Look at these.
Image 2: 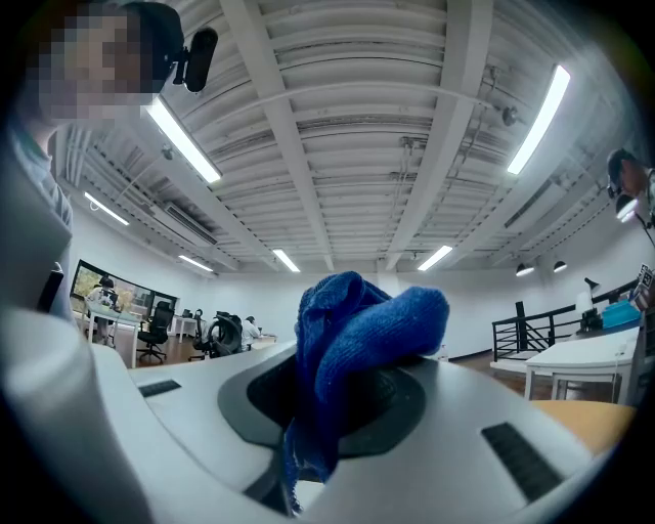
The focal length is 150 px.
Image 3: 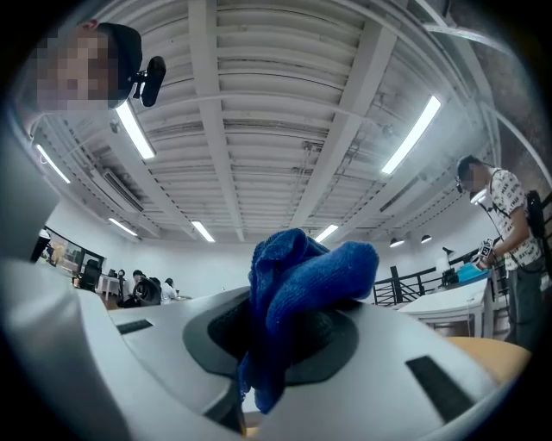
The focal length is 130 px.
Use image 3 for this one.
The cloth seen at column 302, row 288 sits 0.07 m from the camera.
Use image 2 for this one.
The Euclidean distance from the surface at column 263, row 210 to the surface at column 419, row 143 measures 2.54 m.
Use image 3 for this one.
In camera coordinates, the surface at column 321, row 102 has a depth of 1.02 m.
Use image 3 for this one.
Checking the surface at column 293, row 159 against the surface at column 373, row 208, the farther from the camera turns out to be the surface at column 373, row 208.
